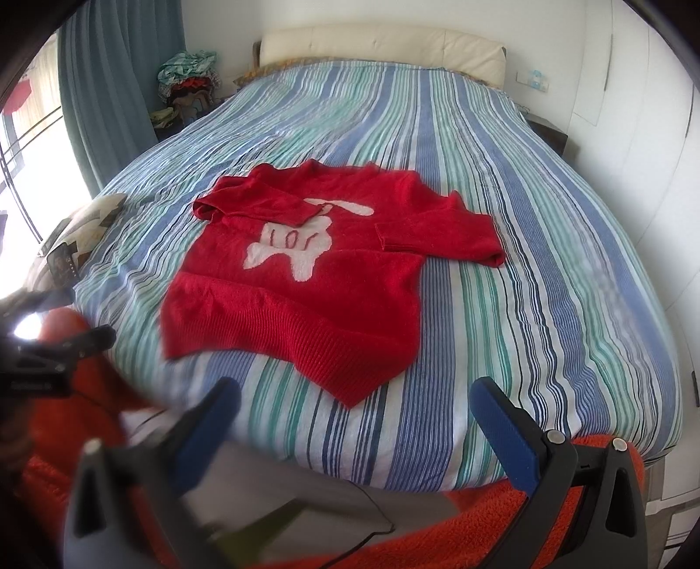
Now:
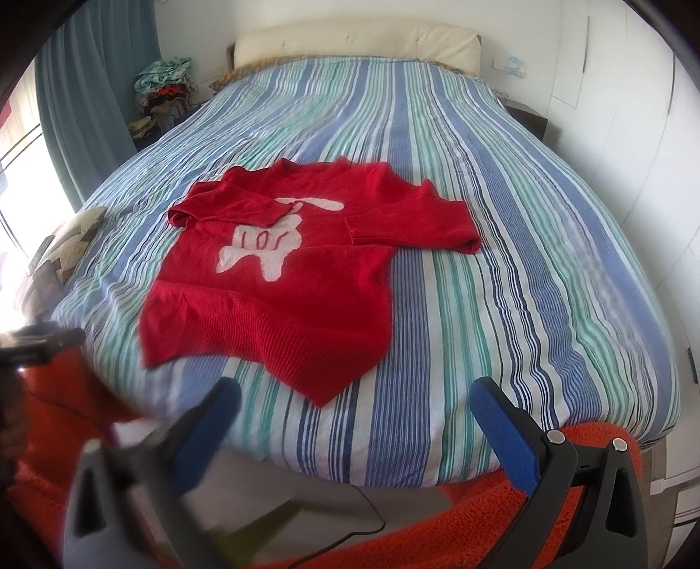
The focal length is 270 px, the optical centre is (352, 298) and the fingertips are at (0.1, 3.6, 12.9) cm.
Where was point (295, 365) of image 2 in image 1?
[325, 366]
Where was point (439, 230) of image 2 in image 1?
[466, 243]
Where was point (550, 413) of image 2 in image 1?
[563, 425]
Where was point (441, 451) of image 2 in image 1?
[461, 456]
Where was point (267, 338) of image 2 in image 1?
[298, 338]
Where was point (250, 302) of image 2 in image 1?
[282, 300]
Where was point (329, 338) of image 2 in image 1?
[361, 342]
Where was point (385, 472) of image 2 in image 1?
[407, 475]
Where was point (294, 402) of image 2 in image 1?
[323, 402]
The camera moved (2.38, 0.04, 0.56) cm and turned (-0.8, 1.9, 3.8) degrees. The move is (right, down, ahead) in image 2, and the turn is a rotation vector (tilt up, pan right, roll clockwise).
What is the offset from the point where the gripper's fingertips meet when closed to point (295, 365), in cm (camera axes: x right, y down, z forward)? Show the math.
In image 1: (325, 366)
Lens distortion: too large to triangulate
Estimated depth ≈ 22.8 cm
Right of the camera ≈ -5.1 cm
Down from the camera ≈ 5.9 cm
From the fingertips = (right, down, depth) - fingertips = (-5.1, 5.9, 22.8) - (0.1, 3.6, 12.9) = (-5.2, 2.3, 9.9) cm
Between the fingers? no
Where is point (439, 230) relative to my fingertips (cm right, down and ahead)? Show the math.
In image 1: (466, 243)
Lens distortion: too large to triangulate
Estimated depth ≈ 33.7 cm
Right of the camera ≈ 11.4 cm
Down from the camera ≈ -8.9 cm
From the fingertips = (right, down, depth) - fingertips = (11.4, -8.9, 33.7) - (0.1, 3.6, 12.9) = (11.3, -12.5, 20.8) cm
Between the fingers? no
